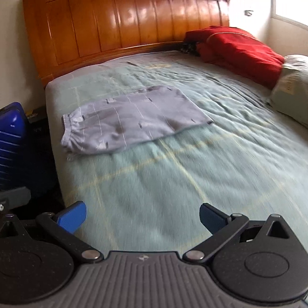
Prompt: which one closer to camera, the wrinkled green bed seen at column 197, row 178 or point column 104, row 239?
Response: Point column 104, row 239.

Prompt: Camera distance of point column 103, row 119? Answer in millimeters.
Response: Around 376 mm.

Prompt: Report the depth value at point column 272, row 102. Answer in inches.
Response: Around 19.6 in.

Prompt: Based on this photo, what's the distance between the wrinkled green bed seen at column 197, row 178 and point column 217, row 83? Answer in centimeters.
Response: Around 47.4 cm.

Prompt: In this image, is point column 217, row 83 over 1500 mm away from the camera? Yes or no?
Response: No.

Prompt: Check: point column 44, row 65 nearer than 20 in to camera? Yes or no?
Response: No.

